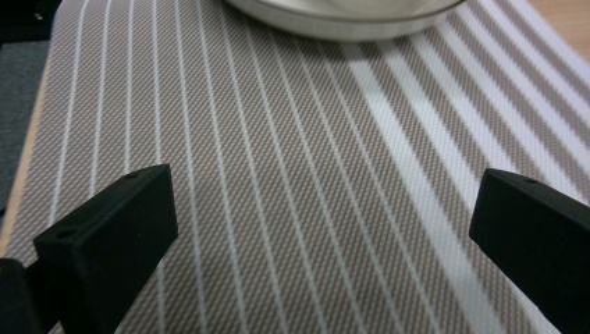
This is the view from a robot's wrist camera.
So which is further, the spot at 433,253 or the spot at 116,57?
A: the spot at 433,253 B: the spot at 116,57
B
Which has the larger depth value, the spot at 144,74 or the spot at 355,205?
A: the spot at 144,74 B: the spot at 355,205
A
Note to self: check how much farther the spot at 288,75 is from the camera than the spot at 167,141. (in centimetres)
2.5 cm.
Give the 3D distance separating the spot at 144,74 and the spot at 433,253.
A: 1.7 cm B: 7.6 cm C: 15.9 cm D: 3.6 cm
C
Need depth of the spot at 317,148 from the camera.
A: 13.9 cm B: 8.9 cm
A
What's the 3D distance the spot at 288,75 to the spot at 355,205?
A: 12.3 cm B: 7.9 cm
B
